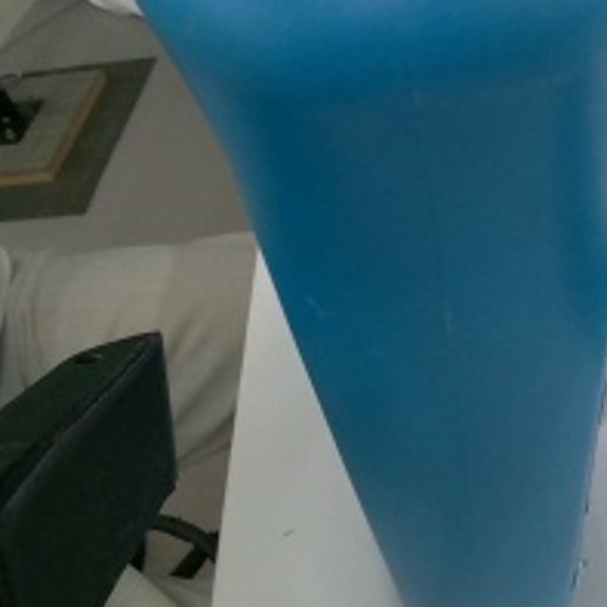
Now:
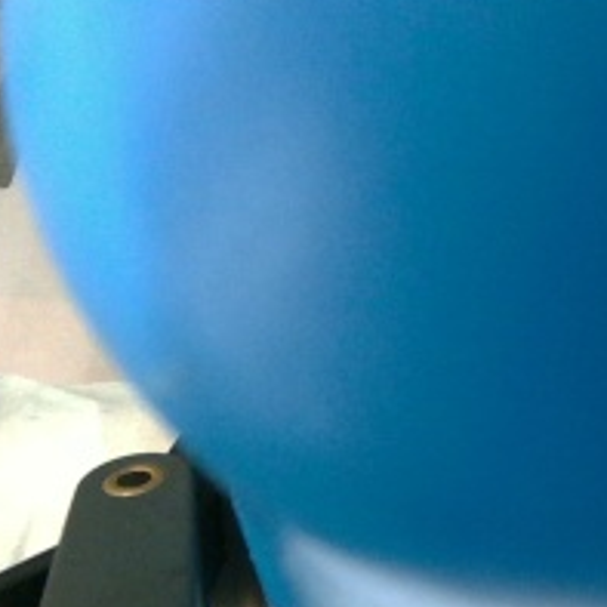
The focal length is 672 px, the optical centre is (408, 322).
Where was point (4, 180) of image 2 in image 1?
[82, 207]
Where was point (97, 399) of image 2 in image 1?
[171, 246]
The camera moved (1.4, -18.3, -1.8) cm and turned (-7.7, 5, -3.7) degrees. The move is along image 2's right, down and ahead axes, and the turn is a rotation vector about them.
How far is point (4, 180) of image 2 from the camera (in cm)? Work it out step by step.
Same point in image 1: (82, 207)
Lens distortion: small
With the camera's turn undone = (82, 207) rotated by (7.7, -5, 3.7) degrees = (4, 78)
Disparity in y = 78 − 180 = -102 px
Pixels from centre = 78 − 322 = -244 px
Depth = (focal length × move down − pixels from centre × move ahead) ÷ disparity = (672 × (-18.3) − (-244) × (-1.8)) ÷ (-102) = (-12297.6 − 439.2) ÷ (-102) = -12736.8 ÷ (-102) = 124.9 cm
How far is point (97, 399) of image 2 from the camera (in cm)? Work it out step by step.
Same point in image 1: (171, 246)
Lens distortion: small
With the camera's turn undone = (171, 246) rotated by (7.7, -5, 3.7) degrees = (104, 130)
Disparity in y = 130 − 399 = -269 px
Pixels from centre = 130 − 322 = -192 px
Depth = (focal length × move down − pixels from centre × move ahead) ÷ disparity = (672 × (-18.3) − (-192) × (-1.8)) ÷ (-269) = (-12297.6 − 345.6) ÷ (-269) = -12643.2 ÷ (-269) = 47.0 cm
